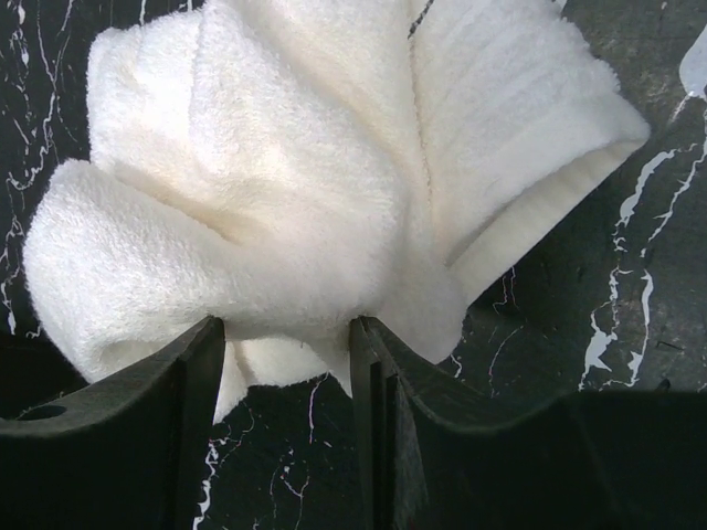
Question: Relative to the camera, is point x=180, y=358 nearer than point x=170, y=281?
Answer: Yes.

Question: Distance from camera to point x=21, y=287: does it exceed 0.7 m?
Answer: No.

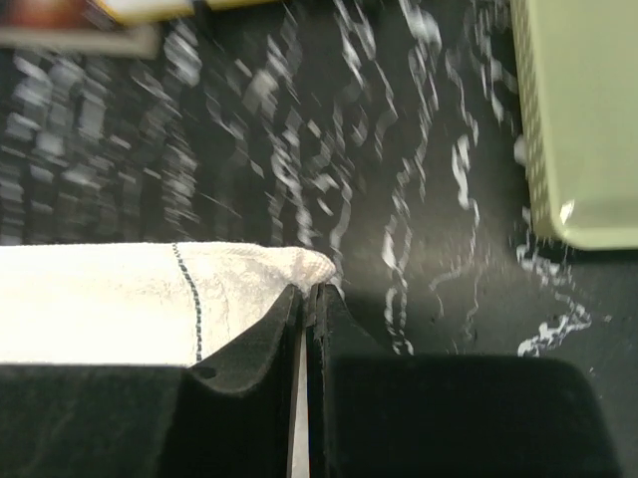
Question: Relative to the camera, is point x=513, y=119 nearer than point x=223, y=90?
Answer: Yes.

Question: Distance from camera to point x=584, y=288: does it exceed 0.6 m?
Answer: No.

